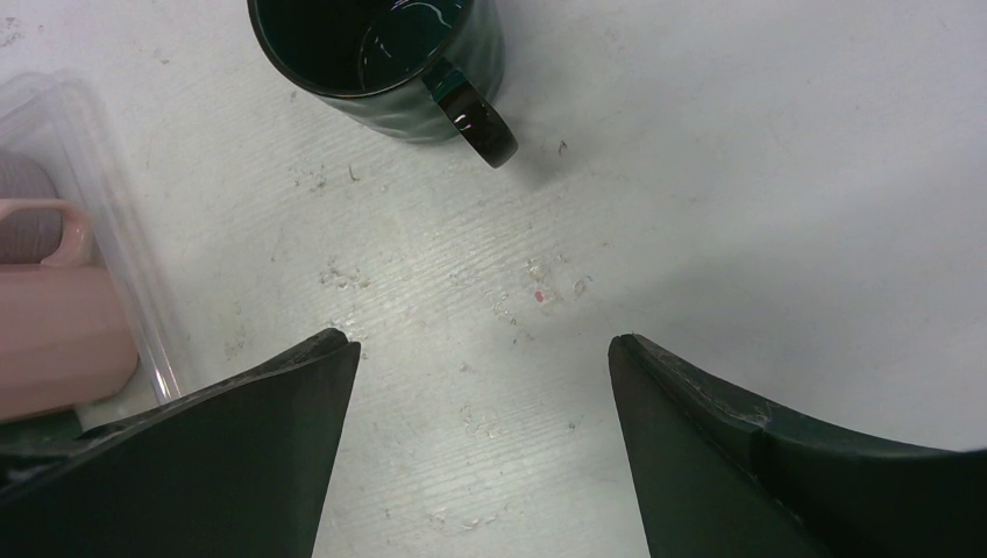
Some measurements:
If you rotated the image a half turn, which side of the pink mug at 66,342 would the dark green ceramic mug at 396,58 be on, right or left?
Left.
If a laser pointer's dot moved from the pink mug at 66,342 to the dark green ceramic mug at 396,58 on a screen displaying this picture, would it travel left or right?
Right.
